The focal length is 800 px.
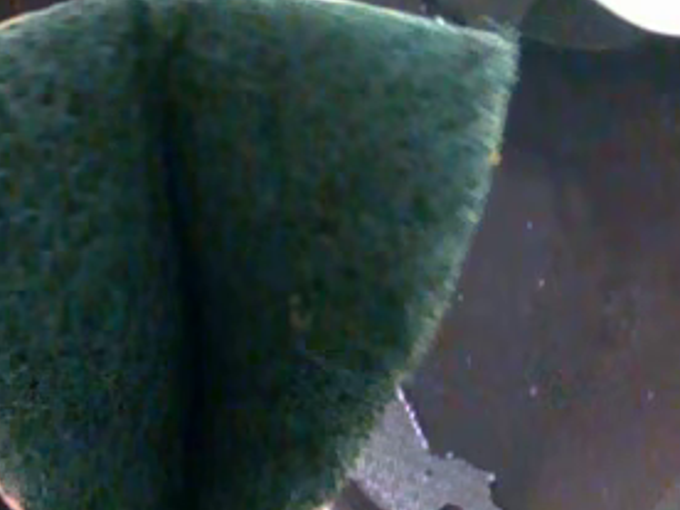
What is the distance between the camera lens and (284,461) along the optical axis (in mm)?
72

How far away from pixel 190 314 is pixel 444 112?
3.0 centimetres

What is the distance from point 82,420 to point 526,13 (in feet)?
0.80

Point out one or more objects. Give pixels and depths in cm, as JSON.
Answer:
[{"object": "folded green sponge", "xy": [168, 272], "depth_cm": 7.5}]

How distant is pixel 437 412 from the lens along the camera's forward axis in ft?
0.89

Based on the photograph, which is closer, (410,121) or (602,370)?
(410,121)

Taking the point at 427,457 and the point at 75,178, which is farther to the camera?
the point at 427,457

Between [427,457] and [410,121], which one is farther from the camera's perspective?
[427,457]

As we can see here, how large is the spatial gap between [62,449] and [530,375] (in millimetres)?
243

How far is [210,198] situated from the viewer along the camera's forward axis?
7.6 cm

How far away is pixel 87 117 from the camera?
7.3cm

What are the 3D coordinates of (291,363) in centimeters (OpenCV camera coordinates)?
(-0.5, 1.0, 7.3)

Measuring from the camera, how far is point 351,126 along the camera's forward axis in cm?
7.6

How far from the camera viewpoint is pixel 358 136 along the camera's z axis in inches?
2.99

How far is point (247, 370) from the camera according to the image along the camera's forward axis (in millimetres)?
74

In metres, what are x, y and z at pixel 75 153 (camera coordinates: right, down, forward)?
(-0.025, -0.009, 0.072)

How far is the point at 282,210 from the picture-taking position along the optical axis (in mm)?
75

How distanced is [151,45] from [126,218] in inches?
0.71
